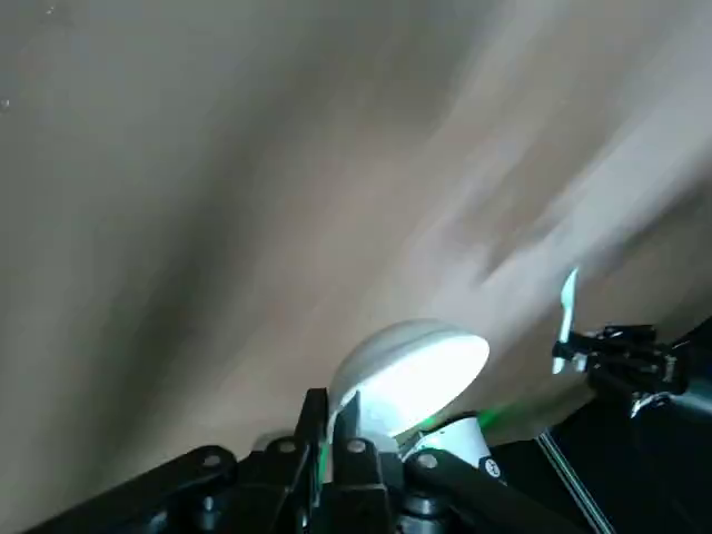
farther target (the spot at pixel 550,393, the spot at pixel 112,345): The spot at pixel 550,393.
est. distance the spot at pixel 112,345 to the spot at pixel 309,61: 296 millimeters.
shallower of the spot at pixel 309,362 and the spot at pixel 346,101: The spot at pixel 346,101.
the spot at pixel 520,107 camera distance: 363 millimeters.
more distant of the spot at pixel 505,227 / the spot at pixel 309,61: The spot at pixel 505,227.
